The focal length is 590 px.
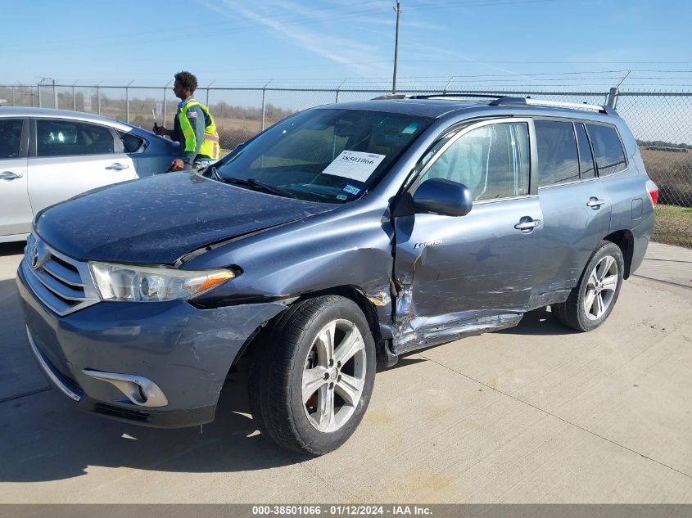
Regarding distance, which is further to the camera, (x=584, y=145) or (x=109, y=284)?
(x=584, y=145)

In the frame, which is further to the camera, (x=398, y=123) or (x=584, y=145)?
(x=584, y=145)

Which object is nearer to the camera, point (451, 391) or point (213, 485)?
point (213, 485)

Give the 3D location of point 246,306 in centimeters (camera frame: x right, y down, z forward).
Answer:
(-43, 21, 258)

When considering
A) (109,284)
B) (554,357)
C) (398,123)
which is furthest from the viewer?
(554,357)

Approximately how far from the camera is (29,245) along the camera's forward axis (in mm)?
3281

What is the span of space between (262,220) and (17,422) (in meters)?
1.71

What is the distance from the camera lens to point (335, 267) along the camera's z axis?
2.88 metres

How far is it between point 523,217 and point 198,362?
2344 mm

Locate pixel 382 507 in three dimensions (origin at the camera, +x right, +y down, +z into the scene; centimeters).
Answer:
(17, 112, 267)

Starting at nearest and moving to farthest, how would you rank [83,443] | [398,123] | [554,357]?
[83,443], [398,123], [554,357]

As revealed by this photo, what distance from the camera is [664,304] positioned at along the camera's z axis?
5941 mm

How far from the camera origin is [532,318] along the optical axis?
17.4 feet

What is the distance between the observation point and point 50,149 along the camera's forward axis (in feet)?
20.1

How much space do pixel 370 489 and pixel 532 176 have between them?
2.38 metres

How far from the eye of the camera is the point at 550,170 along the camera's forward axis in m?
4.28

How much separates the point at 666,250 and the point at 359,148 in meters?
6.55

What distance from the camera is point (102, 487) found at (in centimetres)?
267

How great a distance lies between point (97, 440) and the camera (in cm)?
301

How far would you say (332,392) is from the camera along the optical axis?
2.99m

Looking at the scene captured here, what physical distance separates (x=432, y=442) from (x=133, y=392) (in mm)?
1591

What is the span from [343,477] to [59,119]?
513cm

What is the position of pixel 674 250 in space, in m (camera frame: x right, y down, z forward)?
(4.65, -0.12, 8.41)
